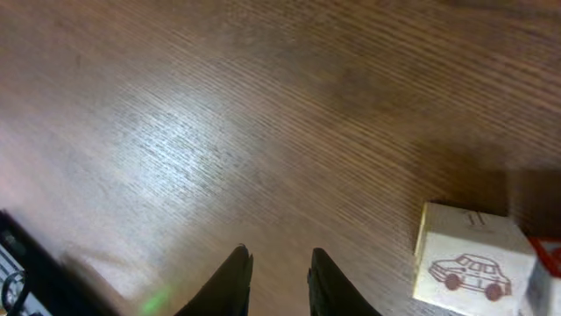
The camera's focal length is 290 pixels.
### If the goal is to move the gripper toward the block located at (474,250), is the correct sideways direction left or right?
right

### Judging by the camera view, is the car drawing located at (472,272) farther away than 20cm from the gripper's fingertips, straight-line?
No.

